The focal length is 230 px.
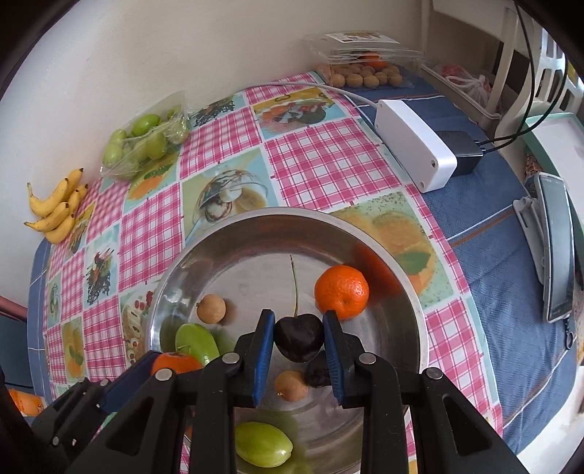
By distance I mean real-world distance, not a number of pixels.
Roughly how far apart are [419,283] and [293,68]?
0.42 metres

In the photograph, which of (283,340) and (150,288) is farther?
(150,288)

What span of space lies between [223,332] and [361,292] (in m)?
0.13

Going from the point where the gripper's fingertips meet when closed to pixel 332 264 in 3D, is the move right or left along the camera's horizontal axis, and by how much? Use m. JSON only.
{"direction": "right", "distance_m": 0.030}

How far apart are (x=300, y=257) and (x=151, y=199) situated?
0.24m

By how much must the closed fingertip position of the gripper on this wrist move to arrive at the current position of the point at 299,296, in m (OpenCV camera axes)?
(0.002, -0.003, 0.060)

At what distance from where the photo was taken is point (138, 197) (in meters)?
0.28

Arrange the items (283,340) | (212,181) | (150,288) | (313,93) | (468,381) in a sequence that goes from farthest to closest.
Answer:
(313,93), (212,181), (150,288), (468,381), (283,340)

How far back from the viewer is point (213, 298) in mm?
183

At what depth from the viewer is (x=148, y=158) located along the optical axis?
29.2 cm

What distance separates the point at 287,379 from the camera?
14.9 centimetres

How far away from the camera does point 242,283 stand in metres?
0.20

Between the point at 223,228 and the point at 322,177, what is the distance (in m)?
0.12

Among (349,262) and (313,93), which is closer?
(349,262)

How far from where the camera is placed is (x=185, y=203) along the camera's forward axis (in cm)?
25.1

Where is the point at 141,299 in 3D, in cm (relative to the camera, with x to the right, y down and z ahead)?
(-18.6, 5.1, 21.9)

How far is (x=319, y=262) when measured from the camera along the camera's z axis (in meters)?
0.19

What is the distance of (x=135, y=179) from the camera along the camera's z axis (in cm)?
30.6

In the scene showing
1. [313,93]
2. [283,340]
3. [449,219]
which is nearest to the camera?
[283,340]

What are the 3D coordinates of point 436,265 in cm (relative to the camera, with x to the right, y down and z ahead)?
(12.7, 0.8, 17.5)

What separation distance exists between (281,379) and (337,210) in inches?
6.22

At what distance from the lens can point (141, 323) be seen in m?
0.21

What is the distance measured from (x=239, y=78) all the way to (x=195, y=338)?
432mm

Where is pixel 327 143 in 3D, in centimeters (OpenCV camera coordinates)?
(3.8, -13.6, 24.3)

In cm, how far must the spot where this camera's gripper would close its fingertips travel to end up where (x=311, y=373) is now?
5.2

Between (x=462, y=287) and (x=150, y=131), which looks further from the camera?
(x=150, y=131)

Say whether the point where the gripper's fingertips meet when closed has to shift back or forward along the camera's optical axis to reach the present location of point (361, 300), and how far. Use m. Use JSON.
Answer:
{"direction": "forward", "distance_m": 0.021}
